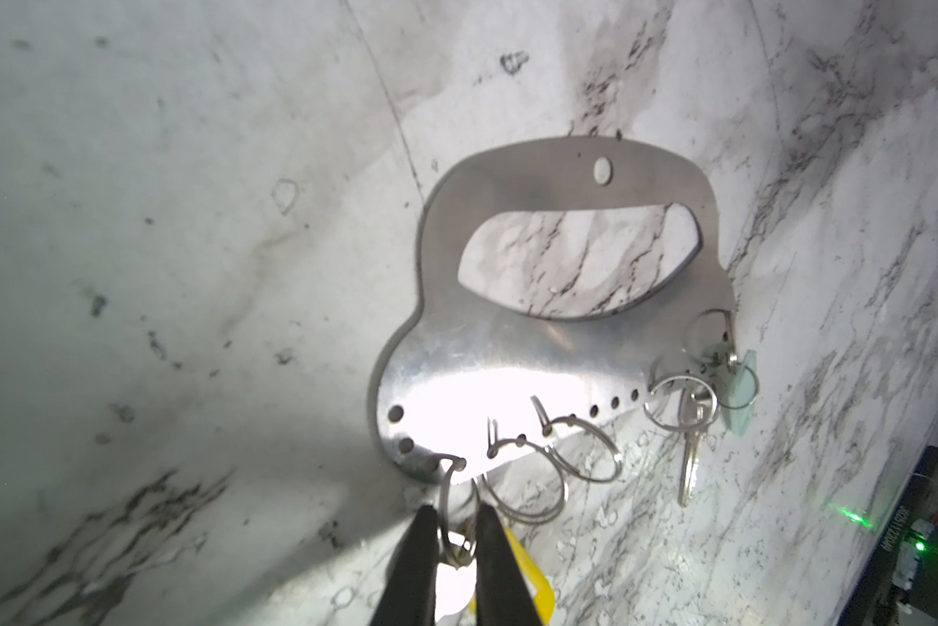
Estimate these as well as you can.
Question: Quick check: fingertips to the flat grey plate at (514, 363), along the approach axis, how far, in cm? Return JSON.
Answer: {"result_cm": 3.1}

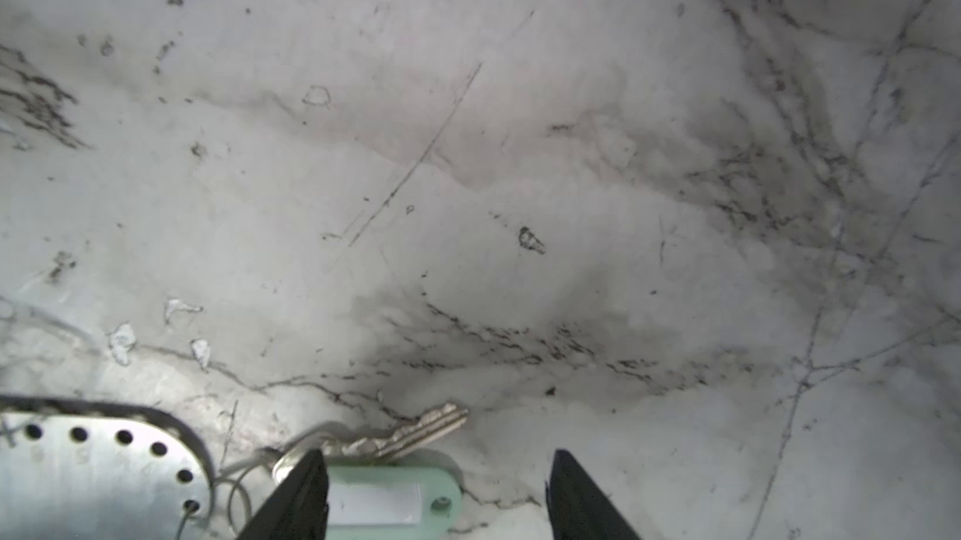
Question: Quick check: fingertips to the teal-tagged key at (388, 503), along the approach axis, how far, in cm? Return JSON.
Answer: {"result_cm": 0.9}

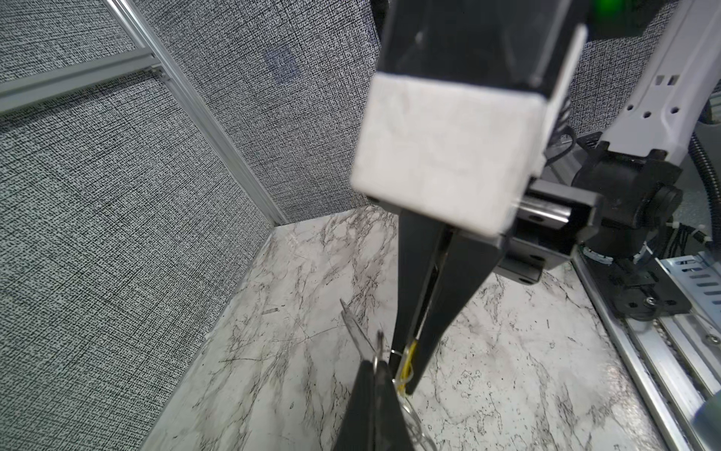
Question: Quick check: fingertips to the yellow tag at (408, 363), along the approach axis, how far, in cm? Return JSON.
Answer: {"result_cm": 1.9}

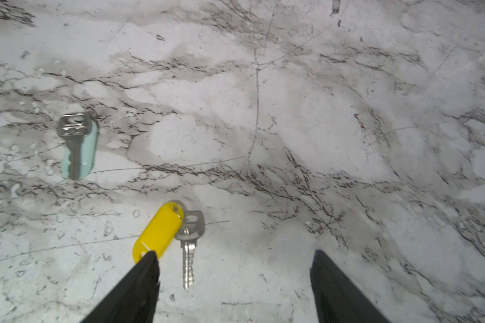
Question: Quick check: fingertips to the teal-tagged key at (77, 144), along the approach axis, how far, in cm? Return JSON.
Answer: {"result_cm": 9.8}

